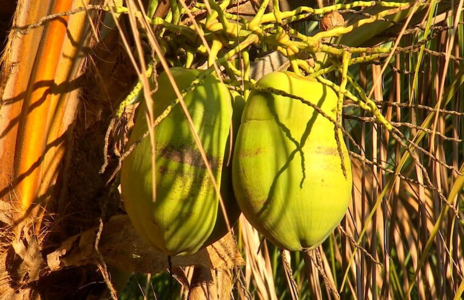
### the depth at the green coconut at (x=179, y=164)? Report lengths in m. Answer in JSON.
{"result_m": 1.28}

